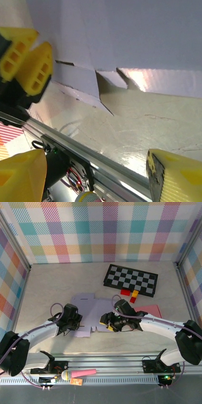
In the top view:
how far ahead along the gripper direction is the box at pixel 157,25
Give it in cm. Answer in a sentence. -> Projected onto the approach axis, the distance from the fingertips to the box at pixel 157,25 comes to 8.0 centimetres.
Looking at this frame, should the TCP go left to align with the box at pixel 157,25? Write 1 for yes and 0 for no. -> 0
